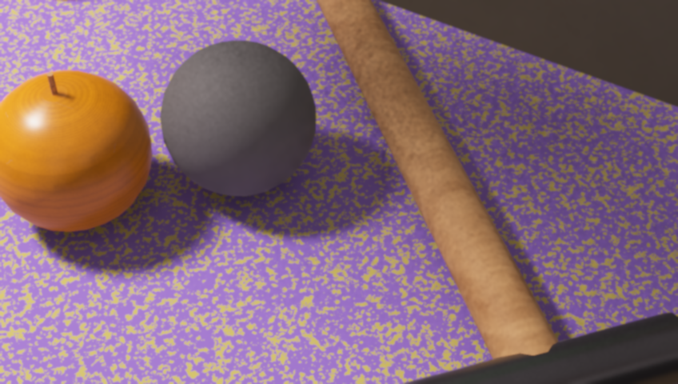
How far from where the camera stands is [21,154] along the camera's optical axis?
438mm

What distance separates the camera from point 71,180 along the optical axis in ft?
1.442

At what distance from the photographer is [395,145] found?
0.490 m

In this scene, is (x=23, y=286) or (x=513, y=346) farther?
(x=23, y=286)

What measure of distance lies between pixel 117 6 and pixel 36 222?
175 millimetres

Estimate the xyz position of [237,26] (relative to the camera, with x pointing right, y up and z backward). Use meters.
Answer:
(-0.052, 0.086, -0.580)

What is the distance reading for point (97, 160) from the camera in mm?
442

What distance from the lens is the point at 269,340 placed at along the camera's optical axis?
1.442 ft

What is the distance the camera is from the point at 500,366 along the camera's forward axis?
15.67 inches

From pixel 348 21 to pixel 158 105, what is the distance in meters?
0.100

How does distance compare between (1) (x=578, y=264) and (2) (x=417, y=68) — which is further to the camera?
(2) (x=417, y=68)

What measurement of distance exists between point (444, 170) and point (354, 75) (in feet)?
0.283

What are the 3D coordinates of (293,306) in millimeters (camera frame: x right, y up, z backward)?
(-19, -46, -451)

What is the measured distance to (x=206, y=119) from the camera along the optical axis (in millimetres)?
449

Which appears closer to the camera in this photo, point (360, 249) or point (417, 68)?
point (360, 249)

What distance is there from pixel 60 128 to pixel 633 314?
0.784ft

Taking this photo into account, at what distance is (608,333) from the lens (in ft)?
1.343

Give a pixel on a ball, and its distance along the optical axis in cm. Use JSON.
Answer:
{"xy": [238, 118], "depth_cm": 44.7}
